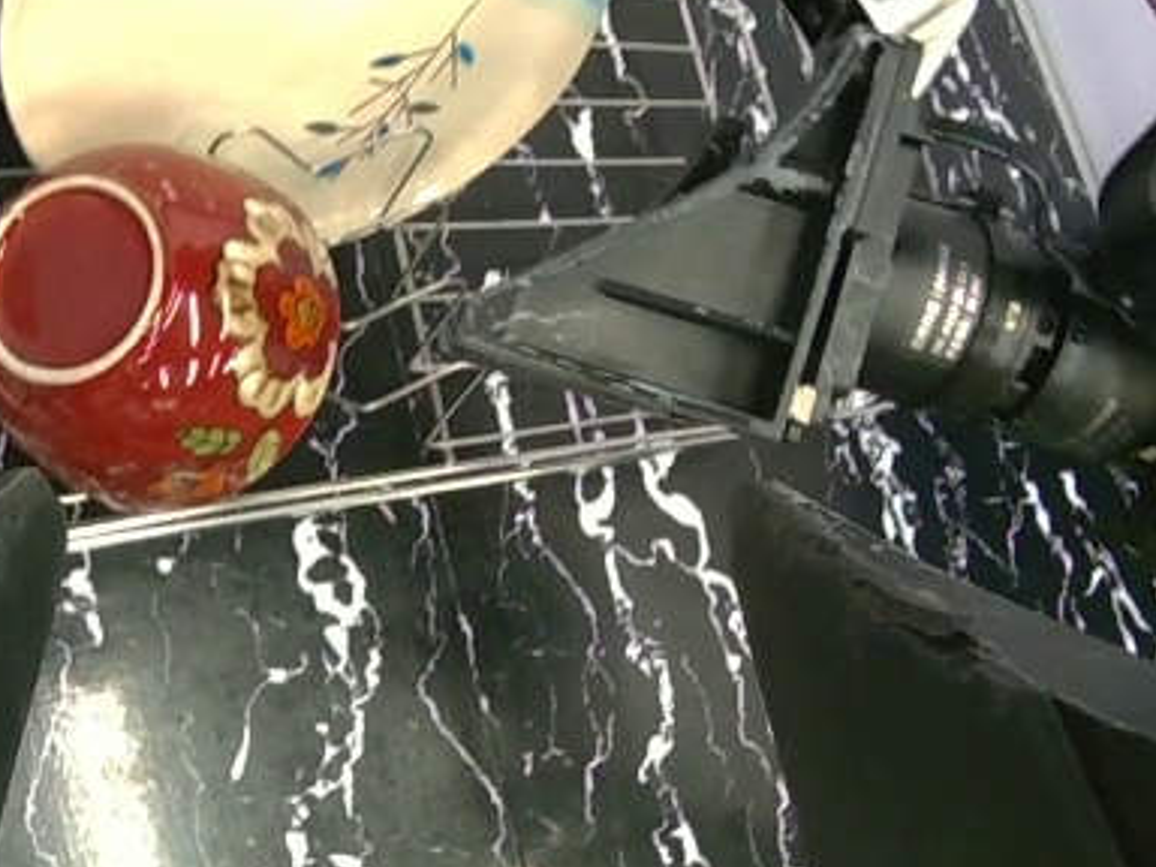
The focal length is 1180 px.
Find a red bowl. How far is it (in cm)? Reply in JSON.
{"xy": [155, 293], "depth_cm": 31.2}
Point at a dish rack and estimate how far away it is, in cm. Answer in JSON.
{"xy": [615, 136], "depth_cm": 57.7}
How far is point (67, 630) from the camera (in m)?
0.40
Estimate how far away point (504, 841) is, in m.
0.45
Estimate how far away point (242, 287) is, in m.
0.33
